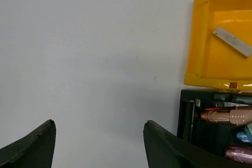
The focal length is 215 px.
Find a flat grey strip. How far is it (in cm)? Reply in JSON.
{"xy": [233, 41], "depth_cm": 27.7}
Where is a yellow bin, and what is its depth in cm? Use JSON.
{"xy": [190, 58], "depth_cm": 28.4}
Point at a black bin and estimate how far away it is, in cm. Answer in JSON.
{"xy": [186, 124], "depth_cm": 28.2}
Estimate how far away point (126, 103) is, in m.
0.363
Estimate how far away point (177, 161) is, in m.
0.085
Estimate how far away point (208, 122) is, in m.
0.300
